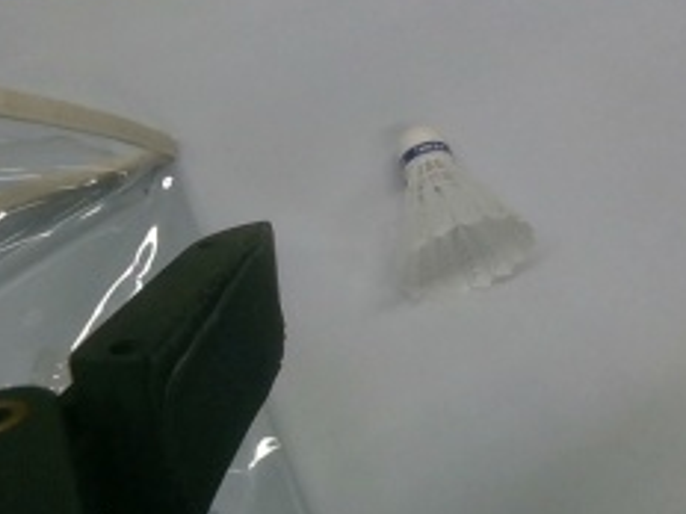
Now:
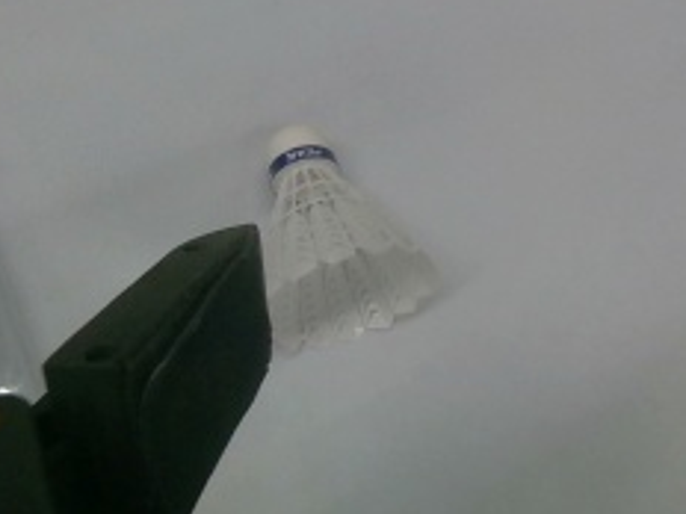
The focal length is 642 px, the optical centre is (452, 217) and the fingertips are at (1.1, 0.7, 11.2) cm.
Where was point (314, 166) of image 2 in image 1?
[436, 157]
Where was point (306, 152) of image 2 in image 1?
[430, 146]
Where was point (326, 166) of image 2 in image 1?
[444, 157]
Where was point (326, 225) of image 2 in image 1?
[443, 205]
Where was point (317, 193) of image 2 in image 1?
[437, 179]
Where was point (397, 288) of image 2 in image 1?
[497, 255]
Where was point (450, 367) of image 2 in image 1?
[536, 322]
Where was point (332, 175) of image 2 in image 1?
[449, 164]
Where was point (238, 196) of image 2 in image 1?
[371, 179]
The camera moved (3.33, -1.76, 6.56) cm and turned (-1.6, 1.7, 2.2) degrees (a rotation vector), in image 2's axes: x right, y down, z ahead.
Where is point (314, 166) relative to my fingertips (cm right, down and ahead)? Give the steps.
Match in image 1: (436, 157)
Lens distortion: small
Corrected for the turn = (436, 157) rotated by (1.6, -1.7, -2.2) degrees = (414, 140)
Disparity in x = 414 - 314 = 100 px
Pixels from centre = 414 - 452 = -38 px
Depth = (focal length · move right - pixels from centre · move ahead) / disparity = (642 · 3.33 - (-38) · 6.56) / 100 = (2137.86 - (-249.28)) / 100 = 2387.14 / 100 = 23.9 cm
Right of the camera = (x - centre x) · depth / focal length = (314 - 452) · 23.9 / 642 = -5.1 cm
Down from the camera = (y - centre y) · depth / focal length = (166 - 217) · 23.9 / 642 = -1.9 cm
From the fingertips = (right, down, depth) - fingertips = (-5.1, -1.9, 23.9) - (1.1, 0.7, 11.2) = (-6.2, -2.6, 12.7) cm
Between the fingers? no
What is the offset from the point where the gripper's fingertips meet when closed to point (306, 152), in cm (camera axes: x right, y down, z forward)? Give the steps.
Match in image 1: (430, 146)
Lens distortion: small
Corrected for the turn = (430, 146) rotated by (1.6, -1.7, -2.2) degrees = (408, 129)
Disparity in x = 408 - 306 = 102 px
Pixels from centre = 408 - 452 = -44 px
Depth = (focal length · move right - pixels from centre · move ahead) / disparity = (642 · 3.33 - (-44) · 6.56) / 102 = (2137.86 - (-288.64)) / 102 = 2426.5 / 102 = 23.8 cm
Right of the camera = (x - centre x) · depth / focal length = (306 - 452) · 23.8 / 642 = -5.4 cm
Down from the camera = (y - centre y) · depth / focal length = (152 - 217) · 23.8 / 642 = -2.4 cm
From the fingertips = (right, down, depth) - fingertips = (-5.4, -2.4, 23.8) - (1.1, 0.7, 11.2) = (-6.5, -3.1, 12.6) cm
Between the fingers? no
